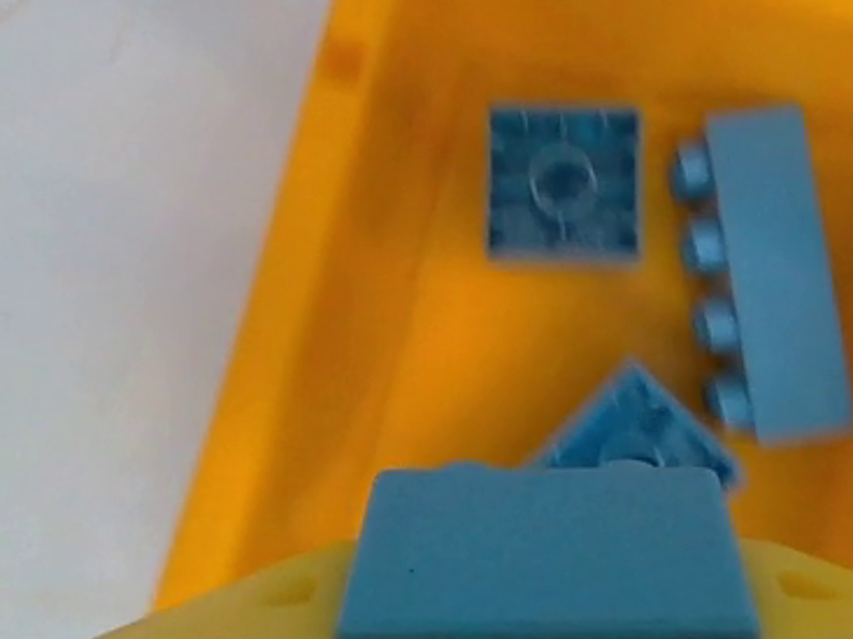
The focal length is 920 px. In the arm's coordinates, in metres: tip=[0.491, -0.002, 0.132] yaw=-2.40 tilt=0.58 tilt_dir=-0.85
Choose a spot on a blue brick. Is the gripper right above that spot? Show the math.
Blue brick: at (547, 568)
Where the gripper would land: (551, 591)
Offset right in the picture ≈ 0.000 m
Offset up in the picture ≈ 0.007 m
Picture right, in the arm's axes = (cos(yaw), sin(yaw)) = (cos(-2.40), sin(-2.40)) = (-0.737, -0.675)
Picture up, in the arm's axes = (-sin(yaw), cos(yaw)) = (0.675, -0.737)
Move = offset right × picture right + offset up × picture up = 0.000 × (-0.737, -0.675) + 0.007 × (0.675, -0.737) = (0.005, -0.005) m
Goal = tip + move = (0.491, -0.002) + (0.005, -0.005) = (0.496, -0.007) m
Length of the move = √(0.005² + (-0.005)²) = 0.007 m
Lined up (within 0.02 m)? 0.007 < 0.02, so yes
